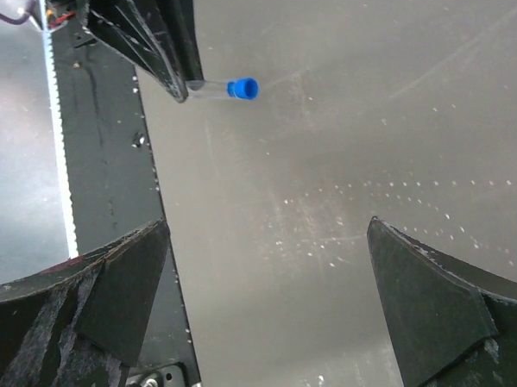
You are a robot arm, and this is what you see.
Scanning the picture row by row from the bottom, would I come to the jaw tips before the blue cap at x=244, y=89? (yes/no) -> Yes.
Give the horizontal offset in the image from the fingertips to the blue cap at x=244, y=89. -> 15 mm to the left.
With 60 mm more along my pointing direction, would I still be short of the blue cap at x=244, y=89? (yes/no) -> Yes.
